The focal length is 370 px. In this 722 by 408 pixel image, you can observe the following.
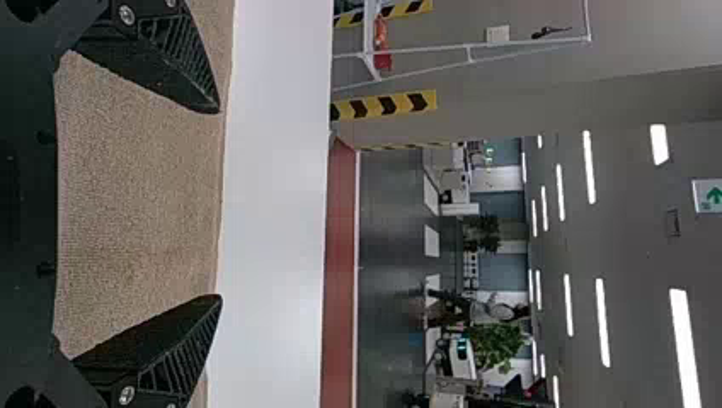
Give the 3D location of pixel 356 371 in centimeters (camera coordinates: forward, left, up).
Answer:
(318.6, 8.5, -146.4)

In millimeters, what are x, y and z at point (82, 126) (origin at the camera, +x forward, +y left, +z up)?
(233, 180, 48)

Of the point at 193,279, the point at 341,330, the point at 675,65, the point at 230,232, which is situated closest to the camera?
the point at 193,279

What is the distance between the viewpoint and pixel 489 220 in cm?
1323.3

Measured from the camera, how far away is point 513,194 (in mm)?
12937

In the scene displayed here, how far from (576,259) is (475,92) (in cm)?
635.4

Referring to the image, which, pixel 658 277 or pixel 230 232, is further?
pixel 658 277

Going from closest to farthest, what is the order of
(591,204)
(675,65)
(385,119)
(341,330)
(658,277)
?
(675,65) → (385,119) → (341,330) → (658,277) → (591,204)

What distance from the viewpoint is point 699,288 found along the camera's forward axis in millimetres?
3007

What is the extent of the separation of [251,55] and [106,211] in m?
0.257

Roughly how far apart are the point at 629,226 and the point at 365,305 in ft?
11.231

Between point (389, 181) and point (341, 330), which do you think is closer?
point (341, 330)

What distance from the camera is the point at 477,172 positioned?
12.466 m

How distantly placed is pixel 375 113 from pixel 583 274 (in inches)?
238.78

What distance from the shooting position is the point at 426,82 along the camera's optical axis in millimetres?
2239

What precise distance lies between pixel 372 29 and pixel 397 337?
3614 millimetres

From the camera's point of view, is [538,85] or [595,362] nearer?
[538,85]

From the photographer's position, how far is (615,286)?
4.994 meters

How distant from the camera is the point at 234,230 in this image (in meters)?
0.389

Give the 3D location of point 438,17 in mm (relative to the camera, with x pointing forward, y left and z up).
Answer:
(2281, -446, 1147)

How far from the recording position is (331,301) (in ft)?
9.283

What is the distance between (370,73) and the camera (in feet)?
7.581

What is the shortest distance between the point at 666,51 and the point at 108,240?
2452 millimetres
